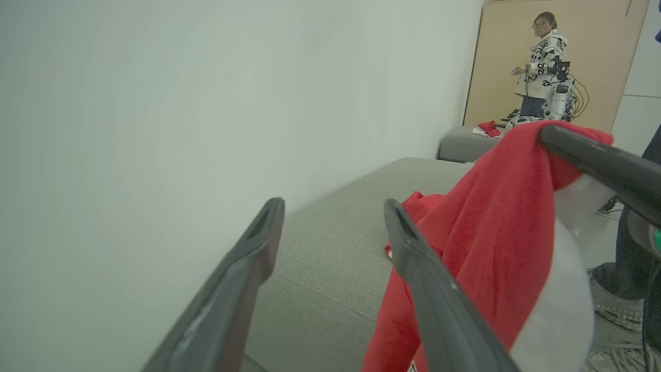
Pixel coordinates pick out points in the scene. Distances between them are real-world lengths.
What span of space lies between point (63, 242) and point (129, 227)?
0.274ft

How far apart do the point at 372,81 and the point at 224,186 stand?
61.8 cm

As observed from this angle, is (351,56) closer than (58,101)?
No

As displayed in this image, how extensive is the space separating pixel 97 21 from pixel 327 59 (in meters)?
0.477

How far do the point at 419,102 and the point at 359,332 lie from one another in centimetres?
119.5

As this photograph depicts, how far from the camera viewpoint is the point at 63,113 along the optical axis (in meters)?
0.294

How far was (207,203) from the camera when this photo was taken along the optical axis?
500 mm

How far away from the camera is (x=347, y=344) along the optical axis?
14.59 inches

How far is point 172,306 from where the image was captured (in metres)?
0.496

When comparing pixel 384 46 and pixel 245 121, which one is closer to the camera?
pixel 245 121

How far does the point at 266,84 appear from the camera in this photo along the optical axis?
0.524 m

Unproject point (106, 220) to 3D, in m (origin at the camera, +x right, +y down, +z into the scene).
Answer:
(-0.341, 0.032, 0.367)

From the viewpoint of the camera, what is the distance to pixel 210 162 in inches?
18.91

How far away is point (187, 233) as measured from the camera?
481mm

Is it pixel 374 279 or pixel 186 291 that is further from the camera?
pixel 186 291

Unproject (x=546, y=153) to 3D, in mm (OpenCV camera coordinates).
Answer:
(114, -25, 129)

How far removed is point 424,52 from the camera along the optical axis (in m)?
1.137
